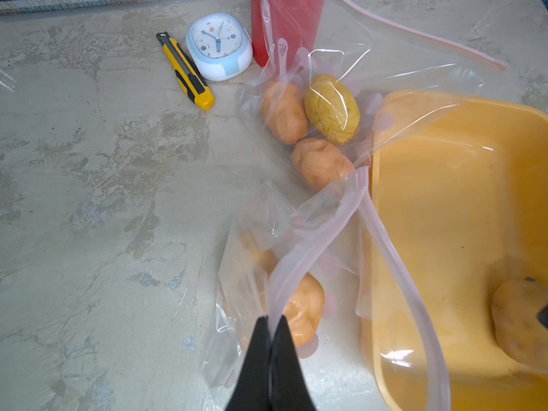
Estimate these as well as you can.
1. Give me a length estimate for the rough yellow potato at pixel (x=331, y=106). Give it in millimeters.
79
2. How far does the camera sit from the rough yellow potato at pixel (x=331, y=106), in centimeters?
27.8
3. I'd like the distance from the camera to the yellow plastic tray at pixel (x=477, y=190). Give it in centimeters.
34.8
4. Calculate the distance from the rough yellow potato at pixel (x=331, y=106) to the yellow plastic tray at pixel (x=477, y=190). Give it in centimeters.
26.8
